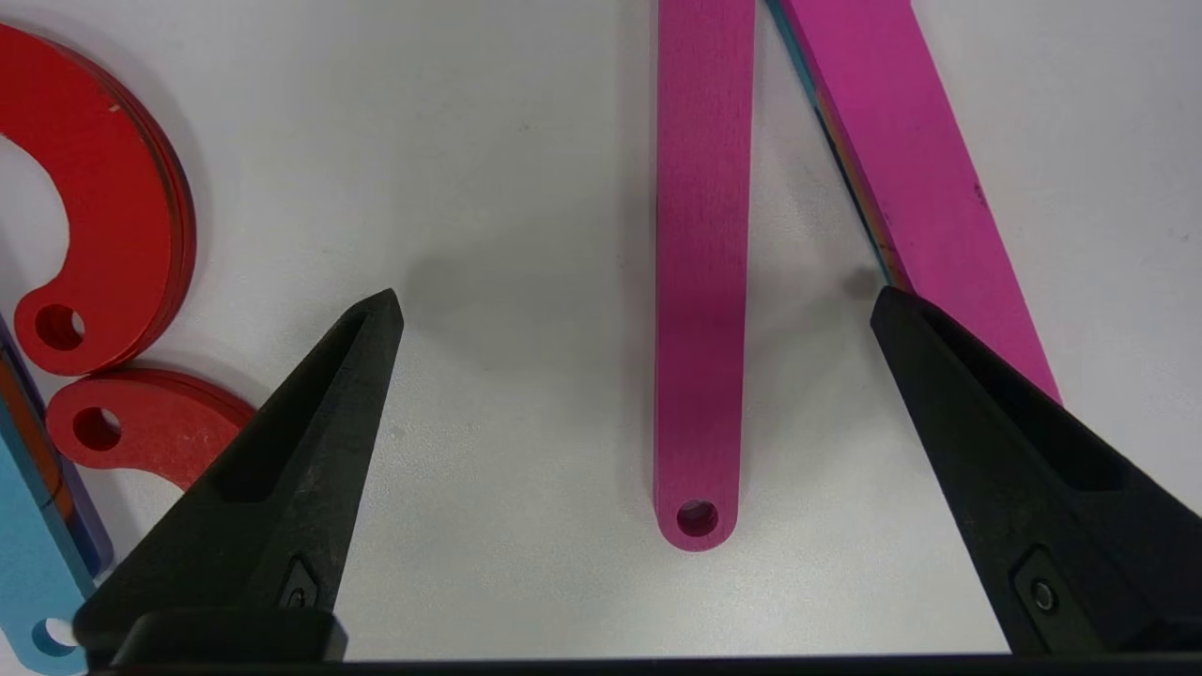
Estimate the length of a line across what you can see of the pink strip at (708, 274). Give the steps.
Real span ≈ 1.8 cm
Opposite edges: (657, 274), (746, 275)
Span in pixels = sqrt((746 - 657)^2 + (275 - 274)^2) = 89 px
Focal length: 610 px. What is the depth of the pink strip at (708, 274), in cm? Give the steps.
Depth = focal length * real span / span in pixels = 610 * 1.8 / 89 = 12.3 cm
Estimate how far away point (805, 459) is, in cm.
13.9
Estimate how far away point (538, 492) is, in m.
0.140
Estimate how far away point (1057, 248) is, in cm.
13.0
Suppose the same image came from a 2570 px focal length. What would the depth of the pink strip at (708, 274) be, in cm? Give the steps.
Depth = focal length * real span / span in pixels = 2570 * 1.8 / 89 = 52.0 cm
